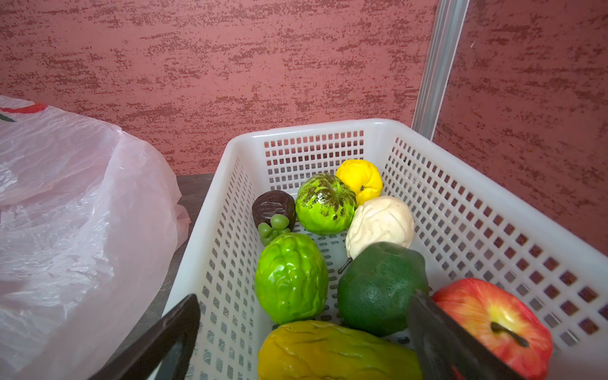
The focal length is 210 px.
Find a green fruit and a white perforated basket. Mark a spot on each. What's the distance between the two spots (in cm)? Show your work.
Green fruit: at (326, 202), depth ≈ 24.4 cm
White perforated basket: at (484, 236), depth ≈ 19.1 cm
Difference across the image ≈ 13.8 cm
Depth difference = 24.4 - 19.1 = 5.3 cm
Distance = √(difference across the image² + depth difference²) = √(13.8² + 5.3²) = 14.8 cm
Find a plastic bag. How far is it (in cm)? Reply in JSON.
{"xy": [93, 219], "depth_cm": 15.1}
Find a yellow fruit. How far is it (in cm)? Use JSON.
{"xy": [357, 173], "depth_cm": 29.6}
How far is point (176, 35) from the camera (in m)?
0.354
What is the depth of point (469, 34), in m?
0.335
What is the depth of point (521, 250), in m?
0.164
